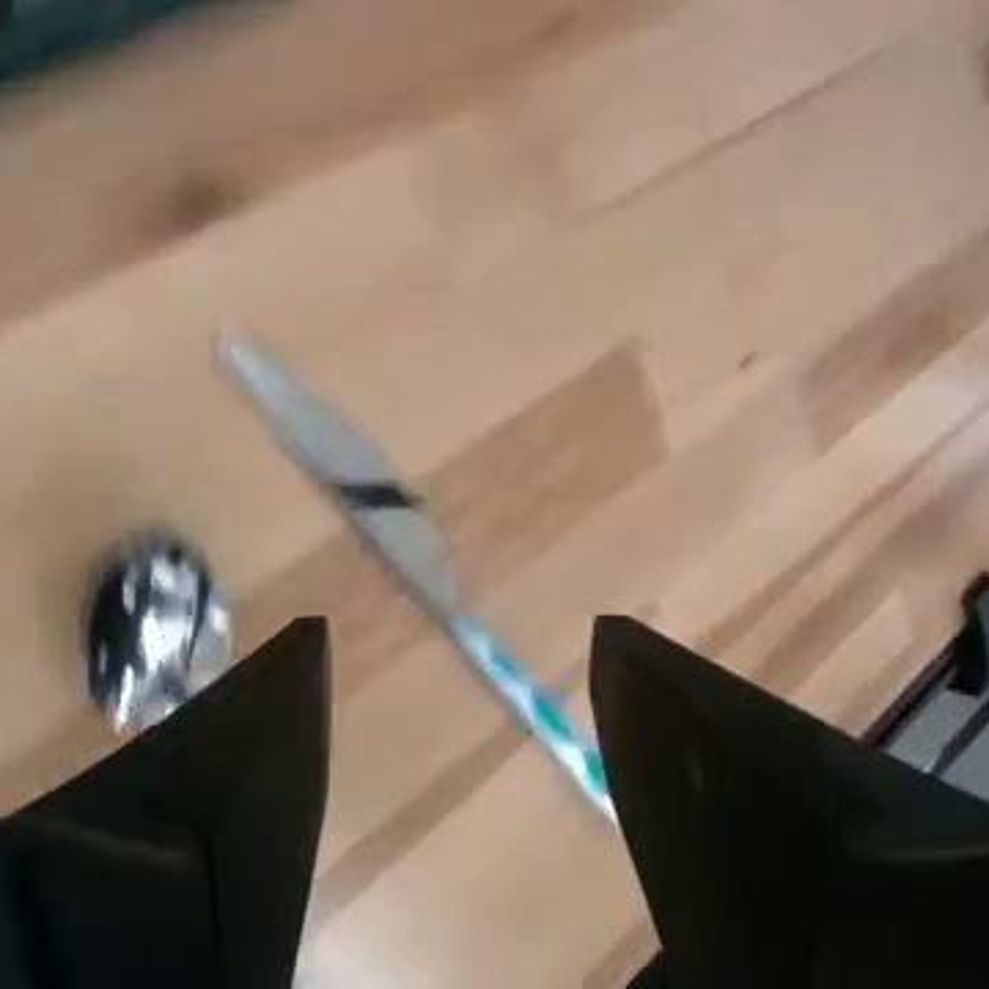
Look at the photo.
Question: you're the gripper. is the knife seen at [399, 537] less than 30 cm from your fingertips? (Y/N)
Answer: Y

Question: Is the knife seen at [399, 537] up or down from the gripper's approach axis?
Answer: down

